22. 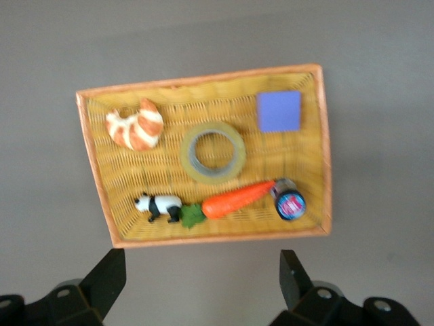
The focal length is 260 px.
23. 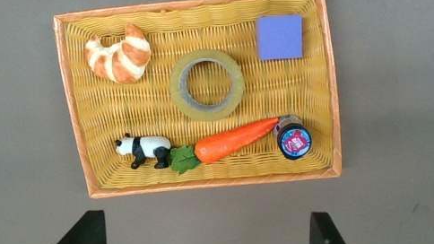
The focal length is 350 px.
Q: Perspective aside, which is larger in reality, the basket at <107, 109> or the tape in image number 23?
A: The basket.
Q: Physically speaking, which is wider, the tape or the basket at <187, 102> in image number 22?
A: The basket.
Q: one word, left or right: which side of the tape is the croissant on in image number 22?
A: Left.
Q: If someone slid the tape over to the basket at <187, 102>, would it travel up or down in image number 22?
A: Up.
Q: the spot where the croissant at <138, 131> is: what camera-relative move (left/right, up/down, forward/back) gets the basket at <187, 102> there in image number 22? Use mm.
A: Left 80 mm / down 57 mm / back 29 mm.
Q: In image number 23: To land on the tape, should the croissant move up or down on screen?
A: Down.
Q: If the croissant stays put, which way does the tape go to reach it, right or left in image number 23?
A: Left.
